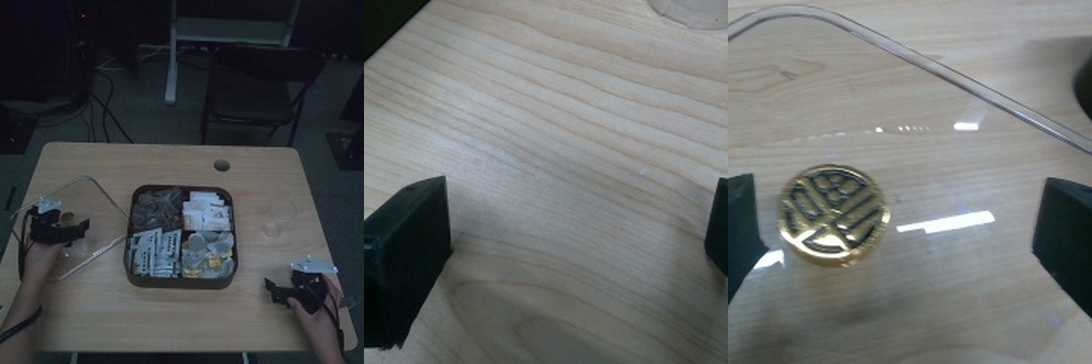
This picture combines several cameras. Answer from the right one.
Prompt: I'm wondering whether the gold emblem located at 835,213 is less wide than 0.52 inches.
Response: No.

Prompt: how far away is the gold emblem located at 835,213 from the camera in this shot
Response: Roughly 3.9 inches.

